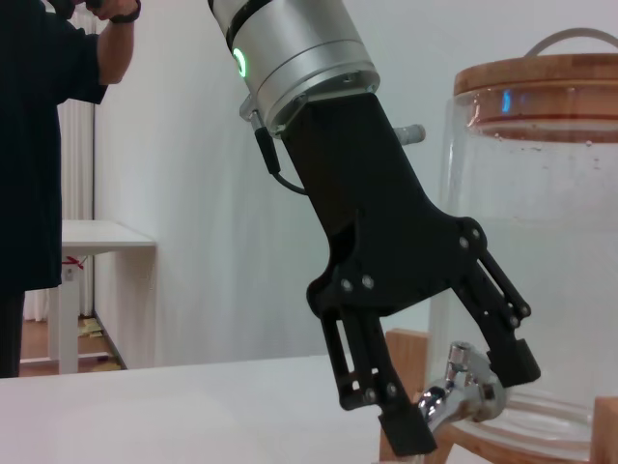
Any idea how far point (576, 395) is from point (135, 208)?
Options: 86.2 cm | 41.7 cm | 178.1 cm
178.1 cm
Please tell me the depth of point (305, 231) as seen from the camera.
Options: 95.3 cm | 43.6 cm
95.3 cm
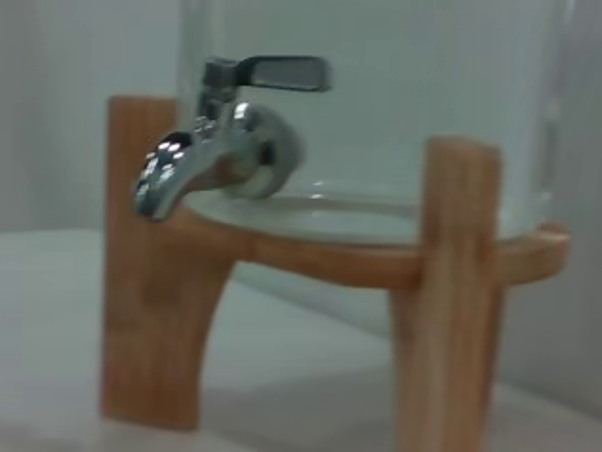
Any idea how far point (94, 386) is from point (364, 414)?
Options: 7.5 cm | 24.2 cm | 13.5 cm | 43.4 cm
13.5 cm
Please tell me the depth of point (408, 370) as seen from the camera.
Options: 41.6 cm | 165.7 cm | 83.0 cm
41.6 cm
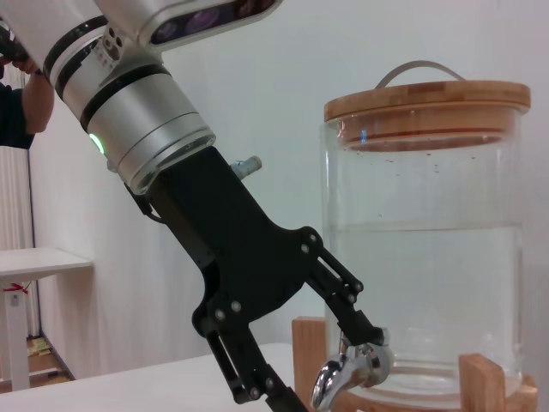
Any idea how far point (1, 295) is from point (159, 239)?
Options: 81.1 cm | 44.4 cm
81.1 cm
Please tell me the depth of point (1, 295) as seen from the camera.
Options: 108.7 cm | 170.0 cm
170.0 cm
